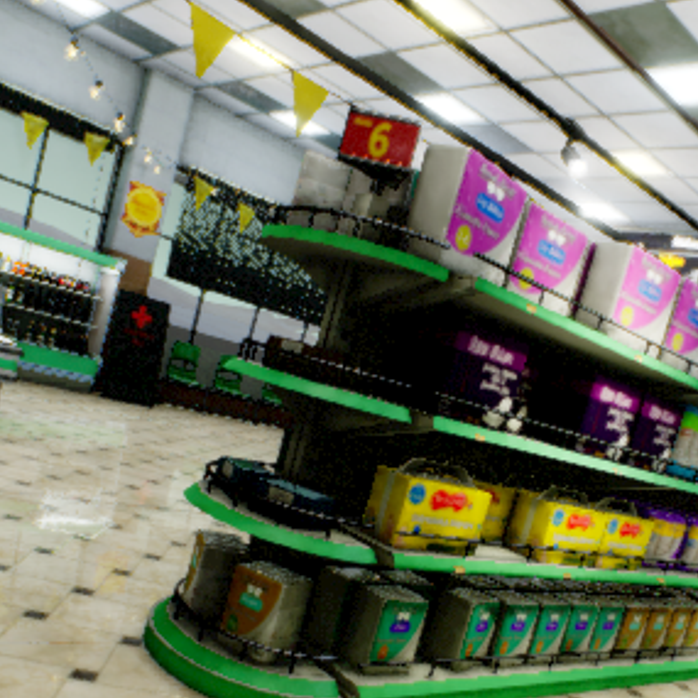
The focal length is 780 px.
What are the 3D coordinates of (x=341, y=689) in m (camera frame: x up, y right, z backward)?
(-1.47, -0.03, -3.21)

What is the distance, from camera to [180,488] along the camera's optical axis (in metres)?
7.20

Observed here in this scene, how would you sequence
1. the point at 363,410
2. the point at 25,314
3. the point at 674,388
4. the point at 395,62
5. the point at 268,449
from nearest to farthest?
the point at 363,410 → the point at 674,388 → the point at 395,62 → the point at 268,449 → the point at 25,314

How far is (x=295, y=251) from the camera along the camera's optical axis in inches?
147

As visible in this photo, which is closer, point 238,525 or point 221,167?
point 238,525

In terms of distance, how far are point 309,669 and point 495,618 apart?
1069mm

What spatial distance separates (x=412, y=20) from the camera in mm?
8644

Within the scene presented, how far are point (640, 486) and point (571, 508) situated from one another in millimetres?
863

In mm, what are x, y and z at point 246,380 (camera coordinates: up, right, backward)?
(-720, -1864, -15382)

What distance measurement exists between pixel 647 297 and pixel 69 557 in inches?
136

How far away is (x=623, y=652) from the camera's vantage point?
440 centimetres

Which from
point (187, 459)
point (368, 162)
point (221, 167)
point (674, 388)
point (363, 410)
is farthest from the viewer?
point (221, 167)

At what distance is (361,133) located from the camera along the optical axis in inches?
142

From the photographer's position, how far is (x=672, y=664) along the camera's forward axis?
4.74 m

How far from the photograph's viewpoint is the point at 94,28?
12.4 metres

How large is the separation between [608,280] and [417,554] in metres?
1.74

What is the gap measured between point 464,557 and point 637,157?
26.3 feet

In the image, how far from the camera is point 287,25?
4.10 metres

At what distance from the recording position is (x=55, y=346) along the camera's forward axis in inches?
512

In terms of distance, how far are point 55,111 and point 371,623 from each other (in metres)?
11.2

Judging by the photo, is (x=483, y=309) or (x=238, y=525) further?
(x=483, y=309)

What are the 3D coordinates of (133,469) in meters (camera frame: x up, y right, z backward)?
(-1.18, -1.97, -7.57)

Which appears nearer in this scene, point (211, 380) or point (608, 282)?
point (608, 282)
